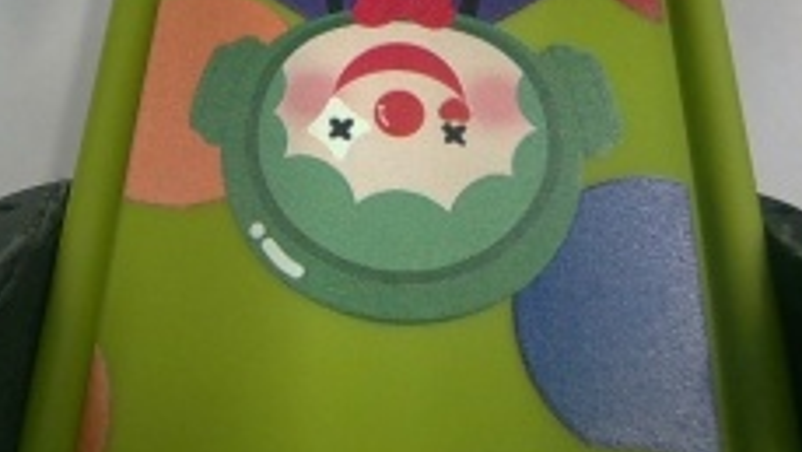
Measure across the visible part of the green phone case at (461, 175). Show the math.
Physical size: about 7.0 cm
Endpoints: (75, 175), (751, 175)
Size in pixels = 751 - 75 = 676 px
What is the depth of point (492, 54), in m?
0.084
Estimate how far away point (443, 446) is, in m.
0.070
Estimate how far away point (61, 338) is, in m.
0.075
